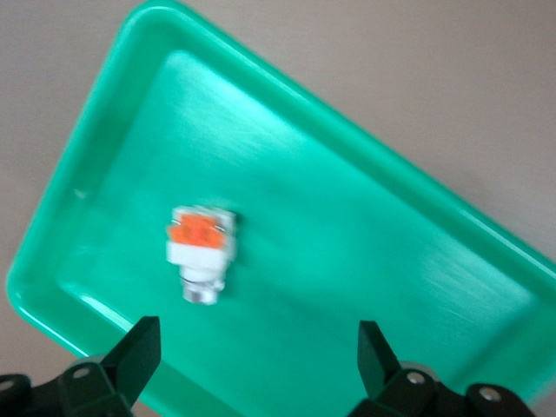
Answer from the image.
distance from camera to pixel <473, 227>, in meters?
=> roughly 0.196 m
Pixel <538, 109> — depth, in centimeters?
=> roughly 19.7 cm
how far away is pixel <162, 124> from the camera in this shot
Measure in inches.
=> roughly 9.0 in
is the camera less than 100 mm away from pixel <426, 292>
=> no
